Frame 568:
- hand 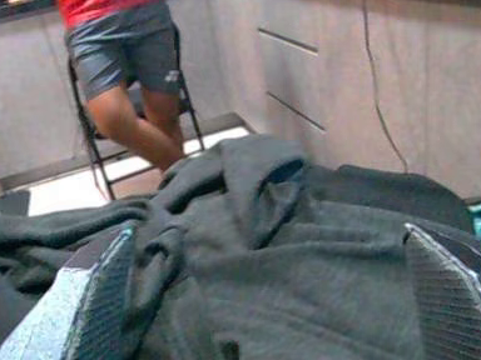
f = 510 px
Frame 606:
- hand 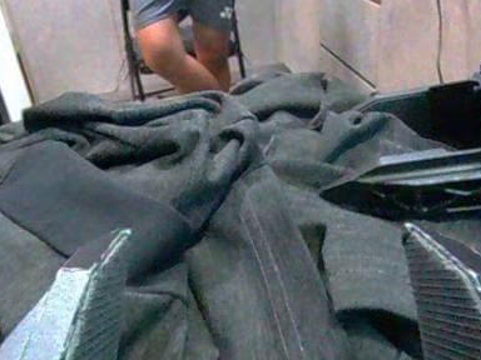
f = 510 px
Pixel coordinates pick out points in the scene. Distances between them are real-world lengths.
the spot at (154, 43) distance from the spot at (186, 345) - 1.07 m
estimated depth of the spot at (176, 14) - 1.16 m
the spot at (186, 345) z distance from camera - 0.15 m
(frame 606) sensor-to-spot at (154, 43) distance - 1.14 m
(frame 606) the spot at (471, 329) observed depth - 0.08 m
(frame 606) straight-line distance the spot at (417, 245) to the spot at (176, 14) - 1.14 m
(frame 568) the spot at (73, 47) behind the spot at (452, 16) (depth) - 0.49 m
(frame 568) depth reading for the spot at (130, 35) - 1.40 m
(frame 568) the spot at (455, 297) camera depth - 0.09 m
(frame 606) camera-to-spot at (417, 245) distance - 0.11 m
